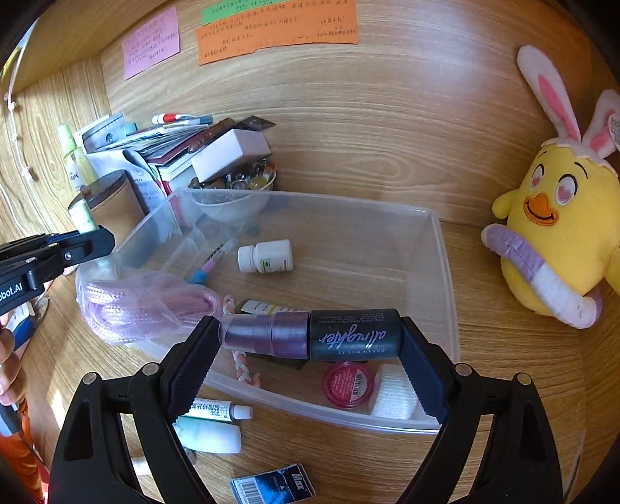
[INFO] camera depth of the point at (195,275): 222mm
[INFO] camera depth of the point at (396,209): 179mm
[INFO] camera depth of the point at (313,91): 225mm
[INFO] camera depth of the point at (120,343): 93mm
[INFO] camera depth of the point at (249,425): 135mm
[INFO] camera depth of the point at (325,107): 235mm
